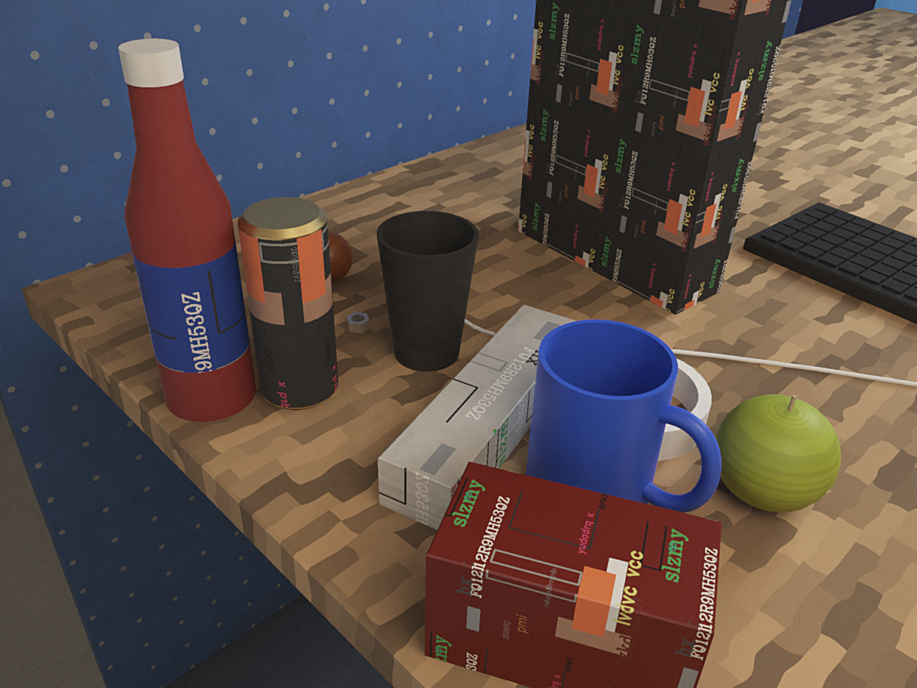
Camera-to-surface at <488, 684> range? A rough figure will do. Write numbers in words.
fifteen inches
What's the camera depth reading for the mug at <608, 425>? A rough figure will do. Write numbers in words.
sixteen inches
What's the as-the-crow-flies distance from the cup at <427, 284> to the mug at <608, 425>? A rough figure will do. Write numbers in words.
seven inches
